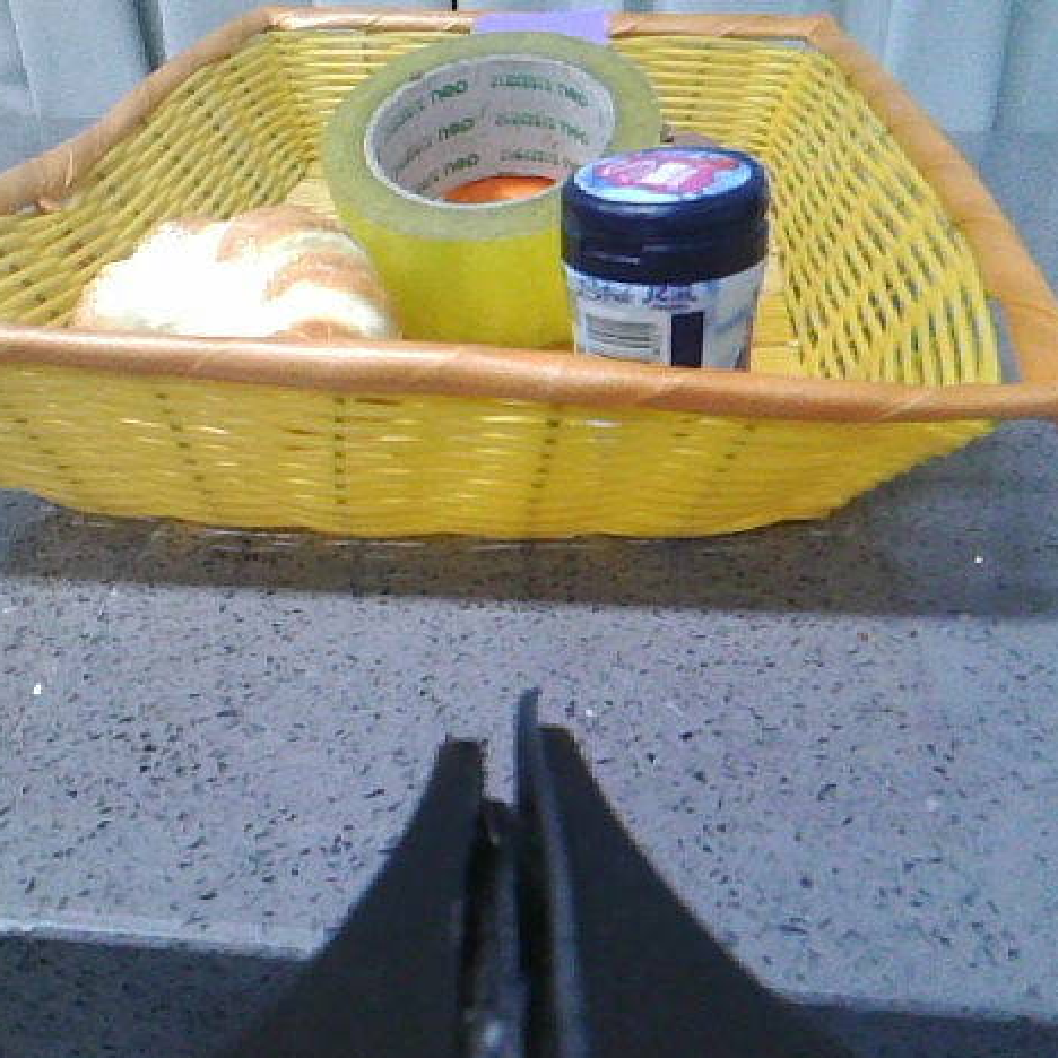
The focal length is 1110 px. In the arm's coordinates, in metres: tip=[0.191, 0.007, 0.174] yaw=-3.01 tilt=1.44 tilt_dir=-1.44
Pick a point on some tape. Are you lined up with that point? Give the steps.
Tape: pixel (478, 107)
Spot straight below the gripper: below the image
Error right in the image: about -0.006 m
Error up in the image: about 0.332 m
Image right, in the arm's axes = (cos(yaw), sin(yaw)) = (cos(-3.01), sin(-3.01)) = (-0.991, -0.131)
Image up, in the arm's axes = (-sin(yaw), cos(yaw)) = (0.131, -0.991)
Move = error right * image right + error up * image up = -0.006 * (-0.991, -0.131) + 0.332 * (0.131, -0.991) = (0.049, -0.328) m
New position = tip + move = (0.191, 0.007) + (0.049, -0.328) = (0.240, -0.321) m
Distance to move = sqrt(0.049^2 + (-0.328)^2) = 0.332 m
Lined up (within 0.02 m)? 0.332 >= 0.02, so no
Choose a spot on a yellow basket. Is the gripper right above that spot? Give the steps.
Yellow basket: pixel (441, 419)
Spot straight below the gripper: below the image
Error right in the image: about -0.013 m
Error up in the image: about 0.126 m
Image right, in the arm's axes = (cos(yaw), sin(yaw)) = (cos(-3.01), sin(-3.01)) = (-0.991, -0.131)
Image up, in the arm's axes = (-sin(yaw), cos(yaw)) = (0.131, -0.991)
Move = error right * image right + error up * image up = -0.013 * (-0.991, -0.131) + 0.126 * (0.131, -0.991) = (0.029, -0.123) m
New position = tip + move = (0.191, 0.007) + (0.029, -0.123) = (0.220, -0.116) m
Distance to move = sqrt(0.029^2 + (-0.123)^2) = 0.126 m
Lined up (within 0.02 m)? 0.126 >= 0.02, so no
